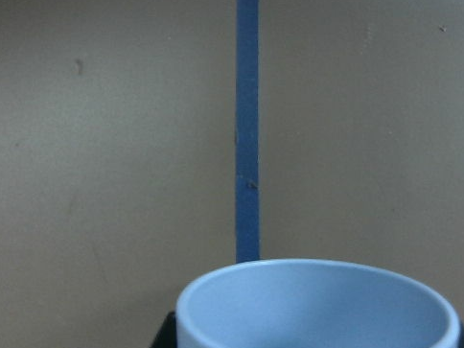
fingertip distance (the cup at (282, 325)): 8 mm
